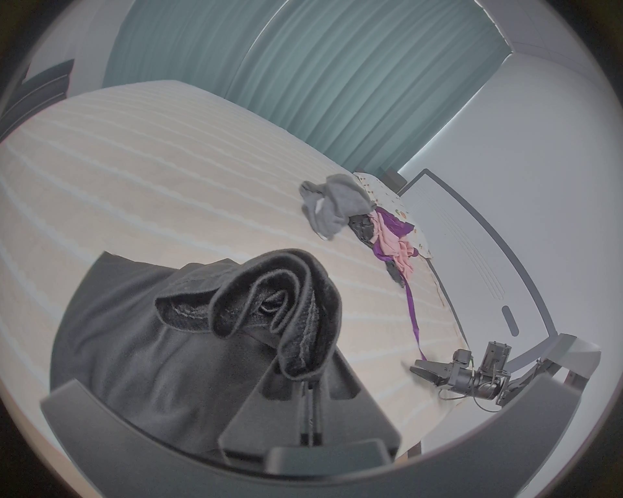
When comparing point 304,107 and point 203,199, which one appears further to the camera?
point 304,107

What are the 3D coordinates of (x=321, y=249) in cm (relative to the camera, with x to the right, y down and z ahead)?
(2.3, 0.1, 37.3)

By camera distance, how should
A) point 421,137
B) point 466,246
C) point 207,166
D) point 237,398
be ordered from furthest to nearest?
1. point 421,137
2. point 466,246
3. point 207,166
4. point 237,398

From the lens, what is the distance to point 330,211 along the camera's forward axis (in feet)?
1.28

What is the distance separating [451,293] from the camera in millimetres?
751

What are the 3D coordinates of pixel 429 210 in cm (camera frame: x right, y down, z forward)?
(84.8, -27.8, 104.1)

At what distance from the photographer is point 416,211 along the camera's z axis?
112.3 cm

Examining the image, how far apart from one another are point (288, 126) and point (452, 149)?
138.9 centimetres

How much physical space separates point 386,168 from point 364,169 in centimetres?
24.0

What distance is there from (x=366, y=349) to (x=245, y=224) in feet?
1.03

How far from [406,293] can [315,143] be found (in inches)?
55.69

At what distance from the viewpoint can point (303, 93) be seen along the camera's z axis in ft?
3.39

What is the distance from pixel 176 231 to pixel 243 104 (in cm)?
147.7

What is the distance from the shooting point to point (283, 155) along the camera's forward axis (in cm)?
62.2

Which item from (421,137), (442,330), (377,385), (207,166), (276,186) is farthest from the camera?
(421,137)

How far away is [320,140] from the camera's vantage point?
4.399ft

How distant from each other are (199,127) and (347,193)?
499mm

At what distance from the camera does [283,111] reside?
1.13 meters

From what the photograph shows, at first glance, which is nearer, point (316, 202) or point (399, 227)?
point (316, 202)

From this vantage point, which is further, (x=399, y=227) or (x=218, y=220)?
(x=399, y=227)

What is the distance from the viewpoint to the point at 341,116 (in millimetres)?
1179

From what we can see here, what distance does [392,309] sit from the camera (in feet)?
1.32

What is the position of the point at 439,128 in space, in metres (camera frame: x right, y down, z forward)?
(1.239, -1.170, 1.150)
